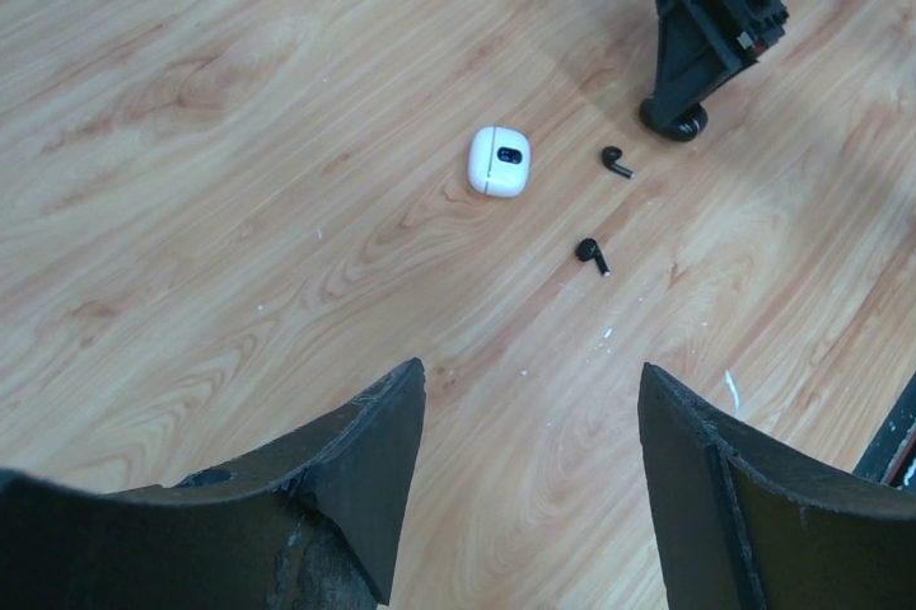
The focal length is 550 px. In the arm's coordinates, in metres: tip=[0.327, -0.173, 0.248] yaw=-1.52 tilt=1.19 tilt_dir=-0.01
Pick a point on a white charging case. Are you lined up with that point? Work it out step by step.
White charging case: pixel (500, 158)
Going straight down, the gripper lands at: (477, 434)
Gap right in the picture: about 0.007 m
Gap up in the picture: about 0.196 m
Picture right, in the arm's axes = (cos(yaw), sin(yaw)) = (cos(-1.52), sin(-1.52)) = (0.051, -0.999)
Picture up, in the arm's axes = (-sin(yaw), cos(yaw)) = (0.999, 0.051)
Move = gap right * picture right + gap up * picture up = 0.007 * (0.051, -0.999) + 0.196 * (0.999, 0.051) = (0.196, 0.003) m
Goal = tip + move = (0.327, -0.173) + (0.196, 0.003) = (0.523, -0.170) m
Distance to move = sqrt(0.196^2 + 0.003^2) = 0.196 m
Lined up (within 0.02 m)? 0.196 >= 0.02, so no
